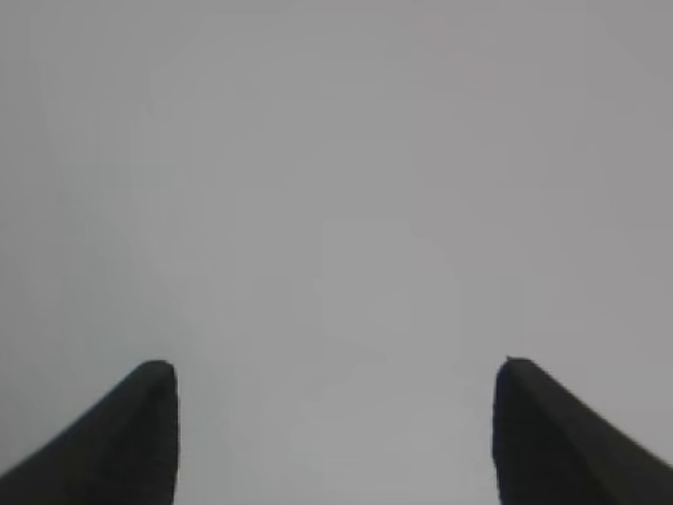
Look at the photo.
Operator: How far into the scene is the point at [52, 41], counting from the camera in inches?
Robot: 21.6
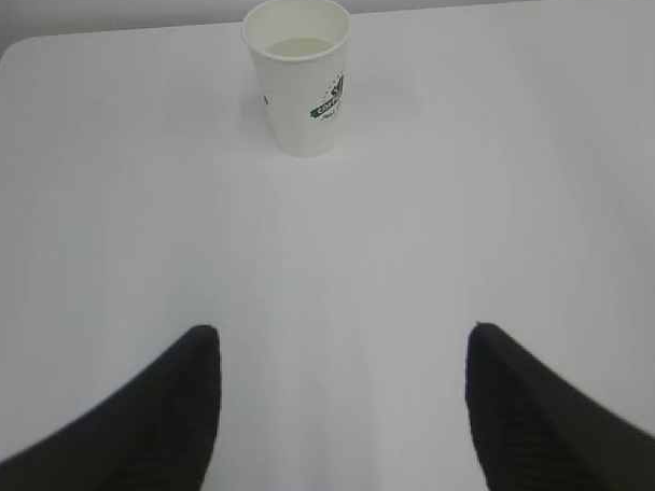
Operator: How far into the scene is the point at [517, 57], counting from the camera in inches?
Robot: 21.6
